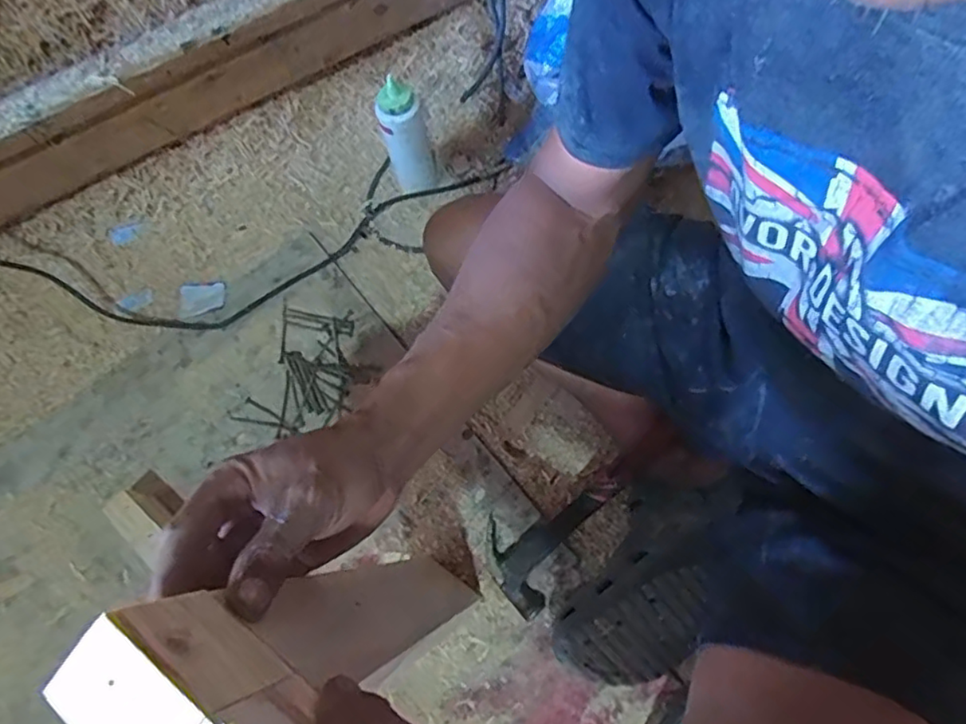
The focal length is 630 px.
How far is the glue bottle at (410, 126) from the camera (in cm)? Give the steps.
Edge pixels: (388, 74), (423, 190)
Physical span ≈ 15.5 cm
Span in the image = √((423 − 388)² + (190 − 74)²) = 121 px
Distance = focal length × physical span / span in the image = 630 × 15.5 / 121 = 80.7 cm
